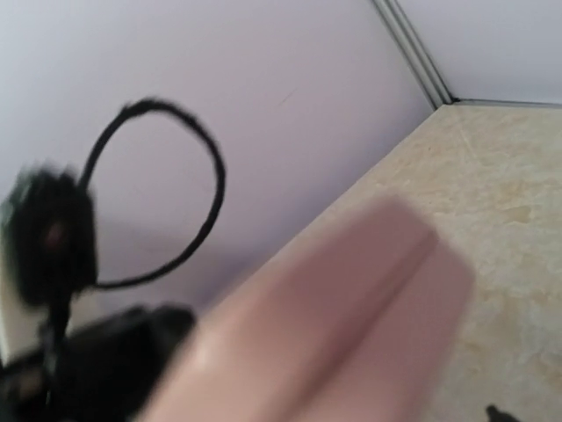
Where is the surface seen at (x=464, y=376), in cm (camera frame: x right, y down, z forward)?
(15.7, 13.8, 34.4)

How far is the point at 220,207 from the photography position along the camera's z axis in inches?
28.86

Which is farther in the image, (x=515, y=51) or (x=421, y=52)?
(x=421, y=52)

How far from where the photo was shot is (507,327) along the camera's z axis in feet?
1.161

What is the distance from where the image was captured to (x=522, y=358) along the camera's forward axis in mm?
322

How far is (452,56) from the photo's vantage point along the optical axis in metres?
0.703

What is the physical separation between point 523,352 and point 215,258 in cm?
52.3

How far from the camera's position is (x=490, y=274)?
412 millimetres

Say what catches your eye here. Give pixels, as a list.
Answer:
- case (351,316)

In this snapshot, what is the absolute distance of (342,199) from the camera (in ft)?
2.413

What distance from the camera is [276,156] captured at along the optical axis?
0.746m

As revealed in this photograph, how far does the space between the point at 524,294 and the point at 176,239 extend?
523 millimetres

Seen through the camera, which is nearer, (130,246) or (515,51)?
(515,51)

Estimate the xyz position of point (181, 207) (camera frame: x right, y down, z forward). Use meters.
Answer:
(-0.153, -0.007, 0.710)

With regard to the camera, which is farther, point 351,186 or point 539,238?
point 351,186

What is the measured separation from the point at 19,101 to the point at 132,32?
7.61 inches

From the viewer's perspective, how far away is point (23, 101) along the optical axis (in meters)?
0.589

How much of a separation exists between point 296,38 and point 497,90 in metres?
0.340
